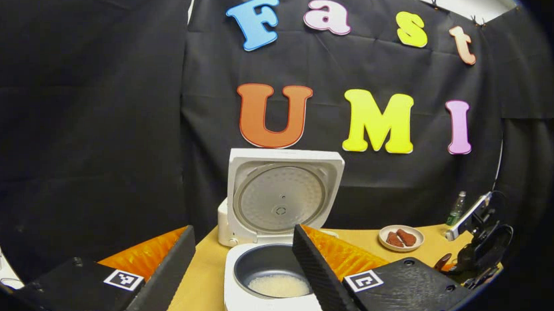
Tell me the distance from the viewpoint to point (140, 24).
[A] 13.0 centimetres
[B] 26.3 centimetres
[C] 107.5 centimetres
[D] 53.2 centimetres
D
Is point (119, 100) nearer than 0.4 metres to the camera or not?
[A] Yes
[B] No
B
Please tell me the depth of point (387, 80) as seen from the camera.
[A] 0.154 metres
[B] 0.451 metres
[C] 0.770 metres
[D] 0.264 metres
C
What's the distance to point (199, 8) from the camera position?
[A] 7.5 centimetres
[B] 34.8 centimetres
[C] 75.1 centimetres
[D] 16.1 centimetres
C
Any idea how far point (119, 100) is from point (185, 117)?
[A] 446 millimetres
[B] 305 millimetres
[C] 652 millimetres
B
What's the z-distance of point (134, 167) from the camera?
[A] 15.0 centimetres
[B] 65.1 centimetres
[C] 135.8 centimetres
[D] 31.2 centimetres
B
